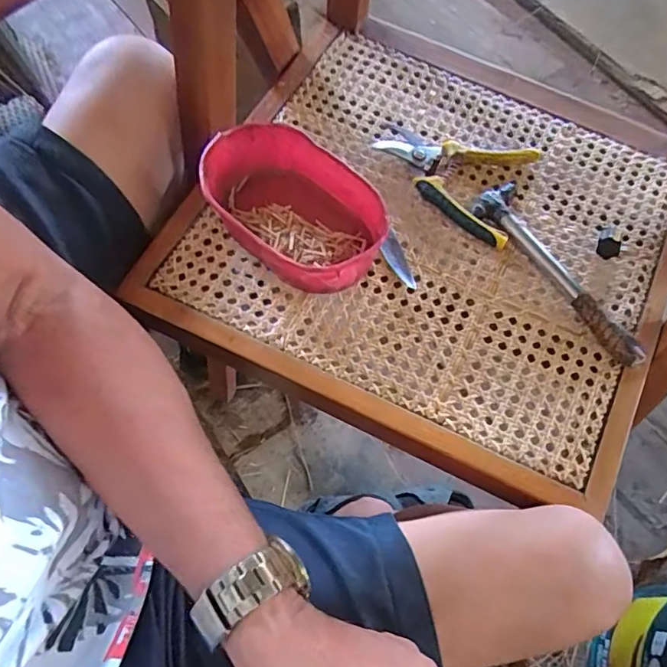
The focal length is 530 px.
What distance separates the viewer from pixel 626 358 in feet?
1.564

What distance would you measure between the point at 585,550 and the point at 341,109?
0.546 metres

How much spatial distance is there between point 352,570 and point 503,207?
396 millimetres

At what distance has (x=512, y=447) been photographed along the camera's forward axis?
0.460 metres

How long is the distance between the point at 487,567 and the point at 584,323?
26.6cm

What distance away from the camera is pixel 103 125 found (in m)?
0.561

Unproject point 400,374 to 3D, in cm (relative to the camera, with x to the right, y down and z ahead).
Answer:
(6.5, 4.0, 49.7)

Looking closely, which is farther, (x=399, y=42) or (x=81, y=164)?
(x=399, y=42)

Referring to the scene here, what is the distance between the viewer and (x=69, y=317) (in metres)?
0.315

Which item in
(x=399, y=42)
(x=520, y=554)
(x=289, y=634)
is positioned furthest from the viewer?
(x=399, y=42)

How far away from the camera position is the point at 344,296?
53.9cm

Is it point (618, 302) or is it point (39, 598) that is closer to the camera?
point (39, 598)

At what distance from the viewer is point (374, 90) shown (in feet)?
2.200

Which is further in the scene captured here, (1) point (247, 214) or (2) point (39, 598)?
(1) point (247, 214)

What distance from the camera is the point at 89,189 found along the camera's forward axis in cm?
53.2

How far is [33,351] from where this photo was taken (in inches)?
12.25

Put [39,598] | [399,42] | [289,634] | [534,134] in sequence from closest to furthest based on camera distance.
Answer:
[289,634], [39,598], [534,134], [399,42]

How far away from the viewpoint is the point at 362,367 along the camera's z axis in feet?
1.650

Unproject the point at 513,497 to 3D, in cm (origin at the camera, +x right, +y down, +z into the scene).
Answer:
(16.2, 14.7, 45.0)

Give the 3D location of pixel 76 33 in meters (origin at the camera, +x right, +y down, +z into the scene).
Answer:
(-0.621, -0.732, 1.448)

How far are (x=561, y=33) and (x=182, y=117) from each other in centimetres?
120.3

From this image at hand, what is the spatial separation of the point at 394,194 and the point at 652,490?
705 millimetres

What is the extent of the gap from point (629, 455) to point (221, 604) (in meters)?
0.871
